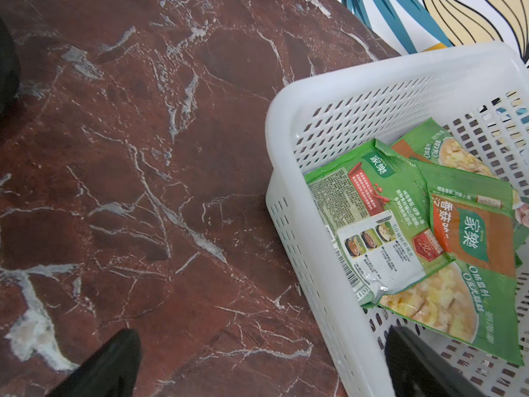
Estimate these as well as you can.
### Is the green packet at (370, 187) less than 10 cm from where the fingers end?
No.

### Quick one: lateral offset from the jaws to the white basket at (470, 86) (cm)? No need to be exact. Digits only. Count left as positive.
-24

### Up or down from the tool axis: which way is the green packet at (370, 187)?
down

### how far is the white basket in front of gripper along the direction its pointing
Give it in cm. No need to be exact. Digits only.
26

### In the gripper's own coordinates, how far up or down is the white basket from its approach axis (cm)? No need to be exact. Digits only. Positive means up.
+5

